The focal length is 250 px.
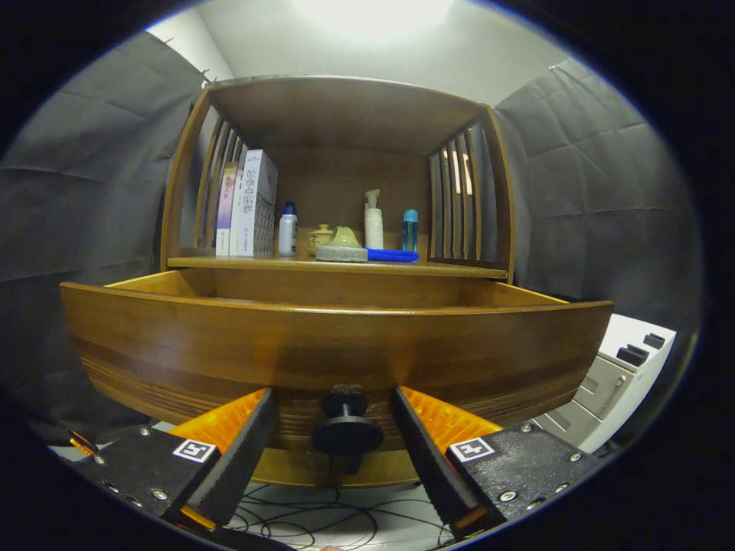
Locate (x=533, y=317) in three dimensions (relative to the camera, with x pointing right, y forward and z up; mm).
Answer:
(125, 154, -34)

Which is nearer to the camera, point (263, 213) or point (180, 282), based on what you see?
point (180, 282)

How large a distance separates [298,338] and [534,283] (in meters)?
1.16

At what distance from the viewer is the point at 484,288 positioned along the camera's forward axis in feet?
1.27

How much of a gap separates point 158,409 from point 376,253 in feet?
1.52

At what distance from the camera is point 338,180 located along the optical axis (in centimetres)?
64.6

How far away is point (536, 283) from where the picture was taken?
0.95 metres

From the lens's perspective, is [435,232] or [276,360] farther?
[435,232]

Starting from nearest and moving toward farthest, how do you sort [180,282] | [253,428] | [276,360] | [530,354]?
[253,428], [276,360], [530,354], [180,282]

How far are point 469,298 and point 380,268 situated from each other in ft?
0.67

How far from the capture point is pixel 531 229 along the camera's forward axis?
3.208 feet

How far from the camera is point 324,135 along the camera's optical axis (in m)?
0.55

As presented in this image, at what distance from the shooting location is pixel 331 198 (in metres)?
0.65

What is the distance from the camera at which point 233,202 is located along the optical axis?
1.481 feet

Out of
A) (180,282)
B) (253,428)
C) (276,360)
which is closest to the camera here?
(253,428)

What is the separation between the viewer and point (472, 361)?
0.494 ft

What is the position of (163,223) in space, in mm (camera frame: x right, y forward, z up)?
(-290, 268, 92)

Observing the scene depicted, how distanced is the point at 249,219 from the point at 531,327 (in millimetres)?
459

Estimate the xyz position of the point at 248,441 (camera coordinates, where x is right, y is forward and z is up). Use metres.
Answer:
(-0.049, 0.077, -0.084)

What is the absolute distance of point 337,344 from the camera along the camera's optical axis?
0.14 m

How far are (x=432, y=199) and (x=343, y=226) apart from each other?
0.27 meters

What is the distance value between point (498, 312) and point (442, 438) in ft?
0.32

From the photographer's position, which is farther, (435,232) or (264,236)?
(435,232)
